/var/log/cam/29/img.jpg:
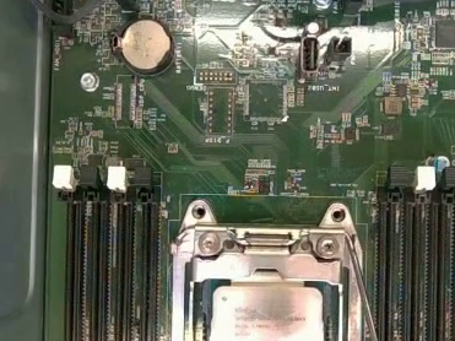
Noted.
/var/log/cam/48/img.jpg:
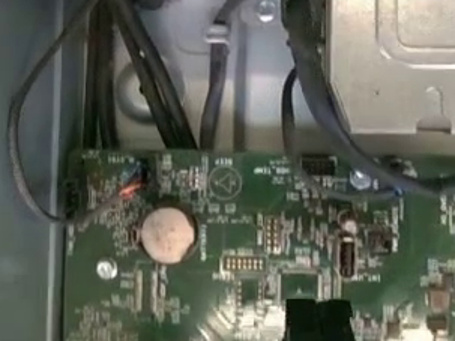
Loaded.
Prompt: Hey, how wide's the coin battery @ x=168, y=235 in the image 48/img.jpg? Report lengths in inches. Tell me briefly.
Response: Roughly 0.8 in.

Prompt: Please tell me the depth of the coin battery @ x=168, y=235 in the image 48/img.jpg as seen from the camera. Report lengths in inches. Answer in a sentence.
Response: I'd say 8.5 in.

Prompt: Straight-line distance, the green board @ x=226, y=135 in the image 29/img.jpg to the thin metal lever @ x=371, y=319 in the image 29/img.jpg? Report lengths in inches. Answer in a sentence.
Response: My estimate is 3.7 in.

